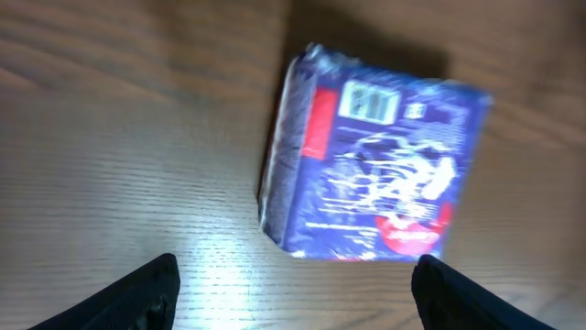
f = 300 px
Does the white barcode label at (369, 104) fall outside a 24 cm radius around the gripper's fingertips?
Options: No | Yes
No

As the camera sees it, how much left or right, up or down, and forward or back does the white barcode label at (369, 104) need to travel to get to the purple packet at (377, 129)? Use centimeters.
0.6 cm to the right, 1.4 cm down and 0.5 cm forward

